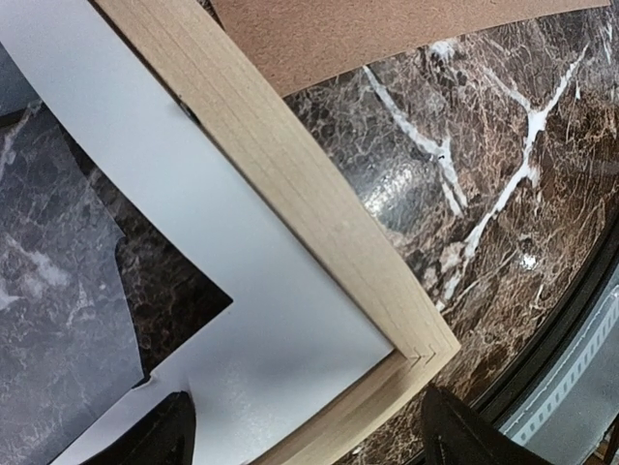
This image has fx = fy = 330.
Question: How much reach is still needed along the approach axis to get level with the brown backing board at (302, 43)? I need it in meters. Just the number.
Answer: 0.047

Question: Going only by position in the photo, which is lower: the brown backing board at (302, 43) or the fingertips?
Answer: the fingertips

